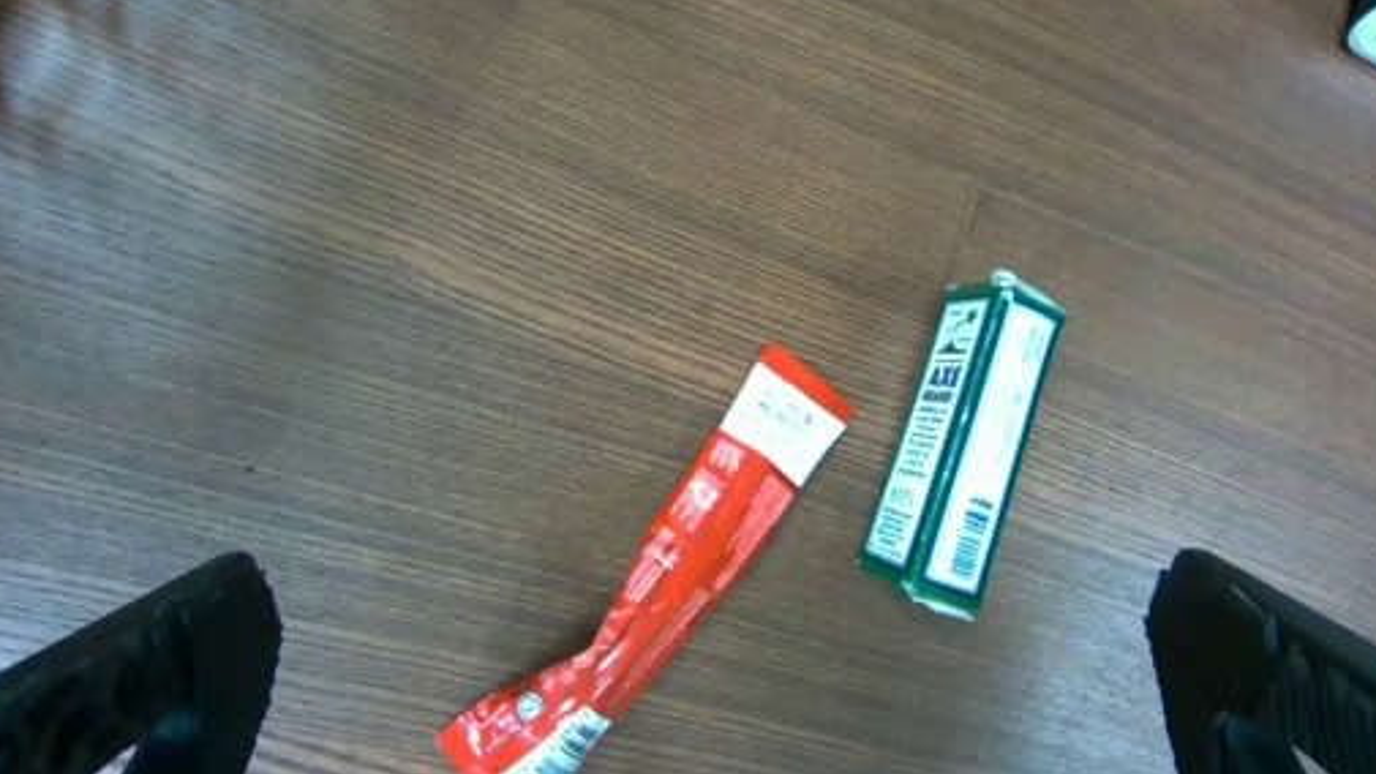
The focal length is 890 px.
1. Picture-wise, is the narrow green box at pixel (974, 410) up or down from the red packet?
up
2. Horizontally in the image, is the narrow green box at pixel (974, 410) on the left or the right of the red packet?
right
3. Is the narrow green box at pixel (974, 410) too wide for gripper fingers that max out at 6.1 centimetres? Yes or no?
no
